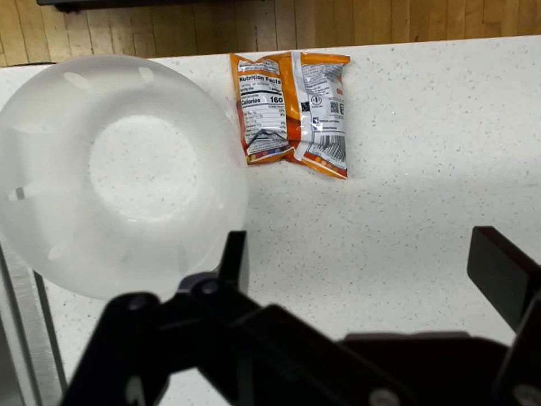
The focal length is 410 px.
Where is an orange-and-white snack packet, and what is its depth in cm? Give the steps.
Position in the image: (289, 83)
Endpoints: (287, 159), (290, 52)
Span in pixels = sqrt((290 - 287)^2 + (159 - 52)^2) = 107 px
Actual span ≈ 10.1 cm
Depth = focal length * actual span / span in pixels = 410 * 10.1 / 107 = 38.7 cm
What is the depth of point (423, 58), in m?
0.41
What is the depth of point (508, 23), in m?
1.26
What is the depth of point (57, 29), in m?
1.12
